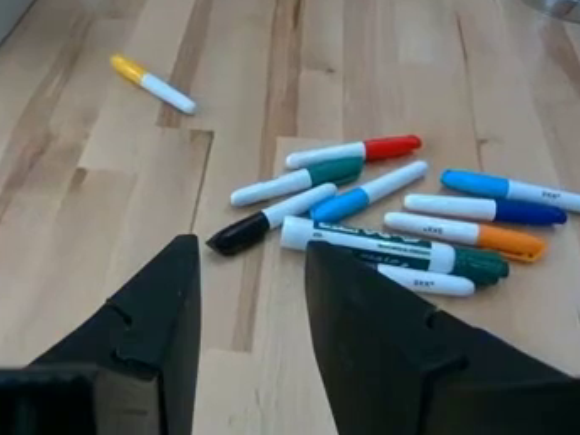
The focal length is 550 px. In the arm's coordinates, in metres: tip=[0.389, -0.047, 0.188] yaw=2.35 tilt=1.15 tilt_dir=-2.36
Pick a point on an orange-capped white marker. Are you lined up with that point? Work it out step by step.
Orange-capped white marker: at (516, 245)
Where the gripper would land if lowered vertically: below the image
Gap right in the image ≈ 0.158 m
Gap up in the image ≈ 0.121 m
Image right, in the arm's axes = (cos(yaw), sin(yaw)) = (cos(2.35), sin(2.35)) = (-0.703, 0.711)
Image up, in the arm's axes = (-sin(yaw), cos(yaw)) = (-0.711, -0.703)
Move = gap right × image right + gap up × image up = 0.158 × (-0.703, 0.711) + 0.121 × (-0.711, -0.703) = (-0.197, 0.027) m
Goal = tip + move = (0.389, -0.047) + (-0.197, 0.027) = (0.192, -0.020) m
Distance to move = √((-0.197)² + 0.027²) = 0.199 m
Lined up (within 0.02 m)? 0.199 ≥ 0.02, so no
